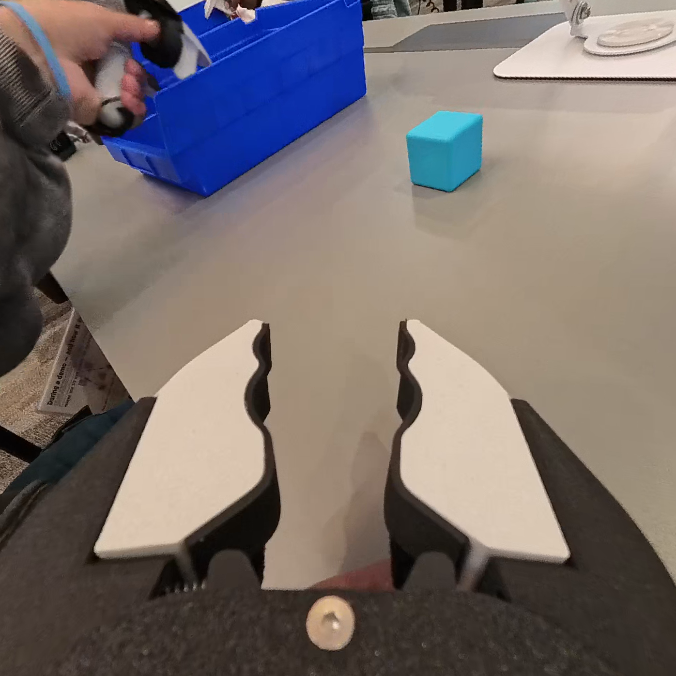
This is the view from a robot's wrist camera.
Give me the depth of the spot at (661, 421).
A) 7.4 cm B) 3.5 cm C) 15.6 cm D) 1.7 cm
C
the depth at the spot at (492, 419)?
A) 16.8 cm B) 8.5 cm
B
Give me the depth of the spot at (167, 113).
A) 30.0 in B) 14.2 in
B
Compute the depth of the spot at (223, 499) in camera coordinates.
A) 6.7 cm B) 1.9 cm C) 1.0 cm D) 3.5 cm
A
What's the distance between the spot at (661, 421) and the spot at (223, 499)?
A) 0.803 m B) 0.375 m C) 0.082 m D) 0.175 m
D
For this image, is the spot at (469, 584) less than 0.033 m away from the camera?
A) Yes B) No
B
